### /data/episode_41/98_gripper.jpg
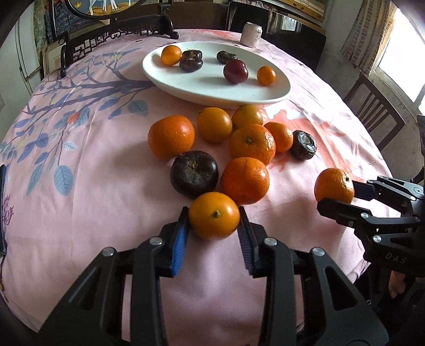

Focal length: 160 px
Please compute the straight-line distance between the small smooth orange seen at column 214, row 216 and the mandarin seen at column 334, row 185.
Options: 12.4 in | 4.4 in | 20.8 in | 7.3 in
4.4 in
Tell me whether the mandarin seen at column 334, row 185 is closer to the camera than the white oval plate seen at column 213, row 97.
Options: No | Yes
Yes
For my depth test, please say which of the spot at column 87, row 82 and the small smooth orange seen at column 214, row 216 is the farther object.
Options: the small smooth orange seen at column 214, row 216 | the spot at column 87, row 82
the spot at column 87, row 82
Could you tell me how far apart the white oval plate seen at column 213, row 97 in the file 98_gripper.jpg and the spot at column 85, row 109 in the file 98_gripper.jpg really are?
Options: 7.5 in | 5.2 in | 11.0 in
7.5 in
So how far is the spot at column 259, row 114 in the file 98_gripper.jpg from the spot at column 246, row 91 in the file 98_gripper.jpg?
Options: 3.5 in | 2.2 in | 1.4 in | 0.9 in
3.5 in
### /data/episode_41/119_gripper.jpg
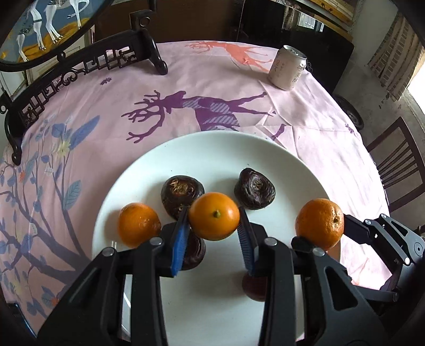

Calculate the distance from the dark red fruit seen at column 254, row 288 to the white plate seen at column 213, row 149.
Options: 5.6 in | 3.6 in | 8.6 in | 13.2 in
5.6 in
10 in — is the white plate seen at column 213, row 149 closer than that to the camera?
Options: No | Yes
Yes
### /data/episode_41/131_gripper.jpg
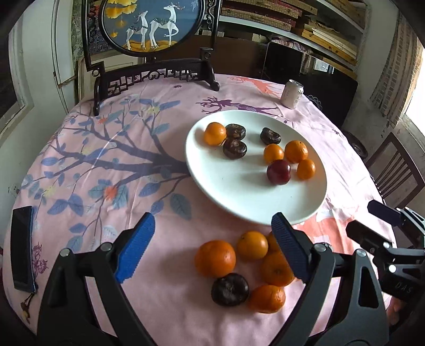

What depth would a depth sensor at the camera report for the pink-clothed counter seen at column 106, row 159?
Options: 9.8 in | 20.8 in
9.8 in
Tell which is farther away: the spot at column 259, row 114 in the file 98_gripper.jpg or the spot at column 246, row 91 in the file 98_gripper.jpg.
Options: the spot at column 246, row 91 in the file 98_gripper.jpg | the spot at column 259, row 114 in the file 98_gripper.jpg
the spot at column 246, row 91 in the file 98_gripper.jpg
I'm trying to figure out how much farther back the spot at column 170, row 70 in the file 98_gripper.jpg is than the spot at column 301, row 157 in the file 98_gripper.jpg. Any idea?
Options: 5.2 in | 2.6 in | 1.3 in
2.6 in
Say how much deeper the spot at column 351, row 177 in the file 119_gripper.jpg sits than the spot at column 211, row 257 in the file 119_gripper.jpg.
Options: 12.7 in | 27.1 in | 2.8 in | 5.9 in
2.8 in
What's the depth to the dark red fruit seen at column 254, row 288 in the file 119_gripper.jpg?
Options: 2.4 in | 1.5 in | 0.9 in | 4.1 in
4.1 in
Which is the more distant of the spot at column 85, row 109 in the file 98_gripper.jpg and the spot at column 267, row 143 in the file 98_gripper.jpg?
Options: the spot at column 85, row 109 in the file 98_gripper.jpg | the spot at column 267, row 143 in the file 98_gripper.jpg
the spot at column 85, row 109 in the file 98_gripper.jpg
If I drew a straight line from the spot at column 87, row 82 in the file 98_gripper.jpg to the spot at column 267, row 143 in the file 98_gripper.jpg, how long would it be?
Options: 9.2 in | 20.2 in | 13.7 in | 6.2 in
13.7 in
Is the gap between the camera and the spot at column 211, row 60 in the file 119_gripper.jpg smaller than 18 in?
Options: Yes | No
Yes
